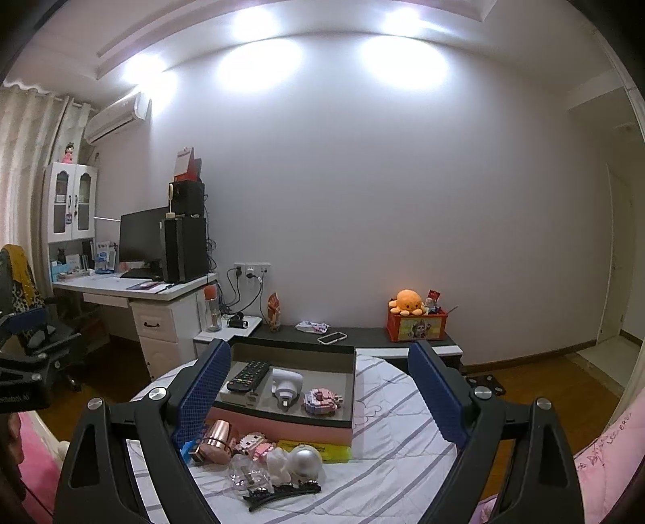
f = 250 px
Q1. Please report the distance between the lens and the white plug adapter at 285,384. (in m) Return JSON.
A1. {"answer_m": 0.384}

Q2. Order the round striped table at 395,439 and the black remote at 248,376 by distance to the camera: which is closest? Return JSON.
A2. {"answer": "round striped table"}

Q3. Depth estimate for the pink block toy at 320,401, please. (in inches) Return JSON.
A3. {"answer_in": 14.3}

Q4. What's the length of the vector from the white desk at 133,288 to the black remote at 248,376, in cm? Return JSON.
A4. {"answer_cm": 110.6}

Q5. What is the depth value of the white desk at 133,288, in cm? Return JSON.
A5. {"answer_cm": 108.3}

